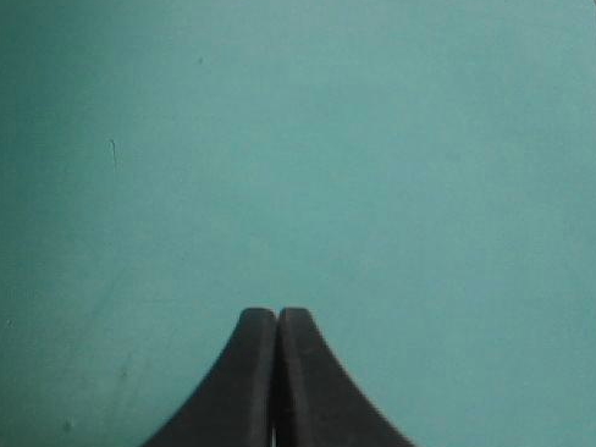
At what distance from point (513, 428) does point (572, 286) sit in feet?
0.34

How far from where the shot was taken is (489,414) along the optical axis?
0.38 m

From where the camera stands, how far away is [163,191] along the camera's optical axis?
38.9cm

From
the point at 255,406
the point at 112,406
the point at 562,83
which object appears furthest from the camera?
the point at 562,83

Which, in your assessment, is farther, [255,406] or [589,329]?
[589,329]

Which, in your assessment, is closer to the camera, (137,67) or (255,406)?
(255,406)

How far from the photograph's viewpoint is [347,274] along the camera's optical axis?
0.39 metres

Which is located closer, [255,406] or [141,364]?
[255,406]

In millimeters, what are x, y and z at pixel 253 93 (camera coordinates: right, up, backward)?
(-32, 93, -424)

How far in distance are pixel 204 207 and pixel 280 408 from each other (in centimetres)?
29.6

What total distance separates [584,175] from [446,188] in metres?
0.10

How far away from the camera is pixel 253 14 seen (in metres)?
0.45

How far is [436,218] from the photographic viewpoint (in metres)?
0.41

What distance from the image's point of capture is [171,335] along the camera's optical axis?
1.181 ft

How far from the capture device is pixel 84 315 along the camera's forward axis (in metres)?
0.36

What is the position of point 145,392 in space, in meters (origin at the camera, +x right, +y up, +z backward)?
(-0.087, -0.096, -0.347)

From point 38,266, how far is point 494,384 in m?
0.28

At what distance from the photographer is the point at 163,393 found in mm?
348

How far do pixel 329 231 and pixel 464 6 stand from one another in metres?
0.23

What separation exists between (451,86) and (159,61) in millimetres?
215

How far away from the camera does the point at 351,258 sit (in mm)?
393

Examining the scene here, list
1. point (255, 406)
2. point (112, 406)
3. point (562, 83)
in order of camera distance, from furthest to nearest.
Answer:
point (562, 83) > point (112, 406) > point (255, 406)

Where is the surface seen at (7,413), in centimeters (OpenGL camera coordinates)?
(-15.9, -10.4, -33.3)
